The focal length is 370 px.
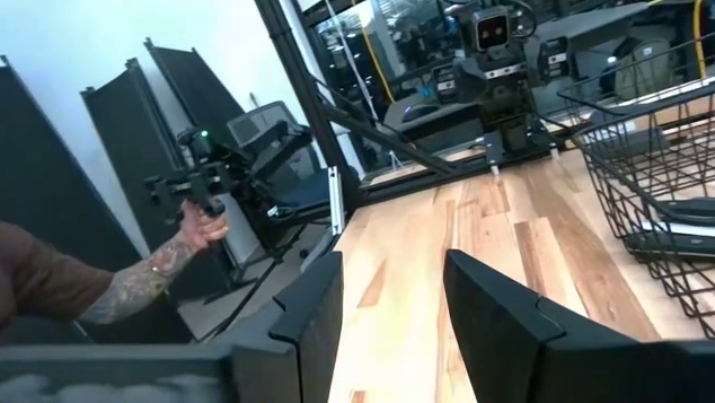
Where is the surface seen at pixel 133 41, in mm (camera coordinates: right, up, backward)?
(-1687, 1207, -2765)

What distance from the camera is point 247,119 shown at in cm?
252.9

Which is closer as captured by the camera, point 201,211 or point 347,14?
point 201,211

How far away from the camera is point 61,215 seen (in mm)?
1784

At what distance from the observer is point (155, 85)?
8.675ft

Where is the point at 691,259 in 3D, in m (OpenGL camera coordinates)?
(0.312, -0.054, -0.332)

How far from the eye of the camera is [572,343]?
56 millimetres

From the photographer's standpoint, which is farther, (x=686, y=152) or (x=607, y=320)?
(x=686, y=152)

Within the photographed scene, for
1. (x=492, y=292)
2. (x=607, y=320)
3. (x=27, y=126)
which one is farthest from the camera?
(x=27, y=126)

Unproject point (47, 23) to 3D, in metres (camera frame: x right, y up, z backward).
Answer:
(-2.068, 1.190, -2.466)

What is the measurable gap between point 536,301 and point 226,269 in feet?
9.915

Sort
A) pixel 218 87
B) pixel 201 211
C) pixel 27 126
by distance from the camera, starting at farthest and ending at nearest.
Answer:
pixel 218 87
pixel 27 126
pixel 201 211

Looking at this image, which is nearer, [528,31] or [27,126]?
[528,31]

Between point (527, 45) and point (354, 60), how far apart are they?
3092 millimetres

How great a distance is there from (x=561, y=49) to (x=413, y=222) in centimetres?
34.1

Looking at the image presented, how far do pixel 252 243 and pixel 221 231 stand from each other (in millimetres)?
2574

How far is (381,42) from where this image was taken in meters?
3.282

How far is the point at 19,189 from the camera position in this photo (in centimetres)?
166.7

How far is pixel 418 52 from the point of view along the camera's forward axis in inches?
127.48

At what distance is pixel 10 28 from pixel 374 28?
2.574 metres

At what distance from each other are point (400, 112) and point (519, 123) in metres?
0.679

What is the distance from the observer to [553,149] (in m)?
0.655

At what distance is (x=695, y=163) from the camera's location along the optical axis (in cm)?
46.2
